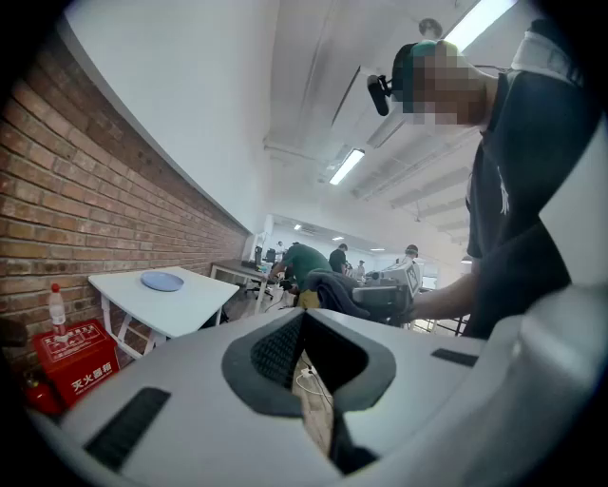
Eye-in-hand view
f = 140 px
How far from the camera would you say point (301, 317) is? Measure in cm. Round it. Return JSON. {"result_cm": 10}
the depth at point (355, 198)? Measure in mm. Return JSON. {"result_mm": 4095}
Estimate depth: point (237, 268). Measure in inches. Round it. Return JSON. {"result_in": 78}
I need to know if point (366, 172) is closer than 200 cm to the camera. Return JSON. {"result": false}
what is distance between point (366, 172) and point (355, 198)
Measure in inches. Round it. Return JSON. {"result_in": 46}
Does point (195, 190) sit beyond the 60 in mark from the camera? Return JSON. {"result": false}
